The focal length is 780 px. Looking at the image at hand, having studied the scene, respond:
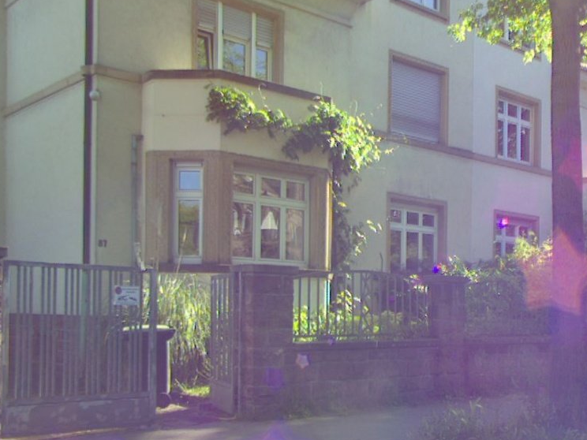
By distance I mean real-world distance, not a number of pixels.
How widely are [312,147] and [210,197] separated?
7.94 ft

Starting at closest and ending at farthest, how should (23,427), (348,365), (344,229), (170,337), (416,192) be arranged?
(23,427), (348,365), (170,337), (344,229), (416,192)

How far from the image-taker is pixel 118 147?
13.9 m

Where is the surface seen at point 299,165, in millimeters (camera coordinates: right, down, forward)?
(131, -944, 14650)

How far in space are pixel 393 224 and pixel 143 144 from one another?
21.4ft

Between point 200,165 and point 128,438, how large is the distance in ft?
22.7

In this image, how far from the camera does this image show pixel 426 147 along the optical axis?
1879cm

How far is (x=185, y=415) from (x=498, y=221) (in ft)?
43.8

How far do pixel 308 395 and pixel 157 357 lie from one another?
222 cm

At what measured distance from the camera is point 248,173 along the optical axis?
15511 mm

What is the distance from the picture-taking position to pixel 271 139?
1437 cm

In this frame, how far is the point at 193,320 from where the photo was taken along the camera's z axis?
1234 centimetres

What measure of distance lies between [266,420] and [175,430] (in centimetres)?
120

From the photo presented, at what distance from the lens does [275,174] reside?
1458cm

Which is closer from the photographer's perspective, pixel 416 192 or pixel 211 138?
pixel 211 138

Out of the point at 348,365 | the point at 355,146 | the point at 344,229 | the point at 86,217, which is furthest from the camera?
the point at 344,229

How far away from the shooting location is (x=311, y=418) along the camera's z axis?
911 centimetres

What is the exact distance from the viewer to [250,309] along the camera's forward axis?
9297 millimetres

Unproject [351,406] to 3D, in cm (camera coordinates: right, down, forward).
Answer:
(76, 233, 1002)

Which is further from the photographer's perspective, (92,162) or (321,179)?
(321,179)

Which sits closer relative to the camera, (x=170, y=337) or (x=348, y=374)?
(x=348, y=374)

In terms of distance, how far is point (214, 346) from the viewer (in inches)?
405

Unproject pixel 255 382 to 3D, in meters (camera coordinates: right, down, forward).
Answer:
(-0.45, 1.85, 9.17)
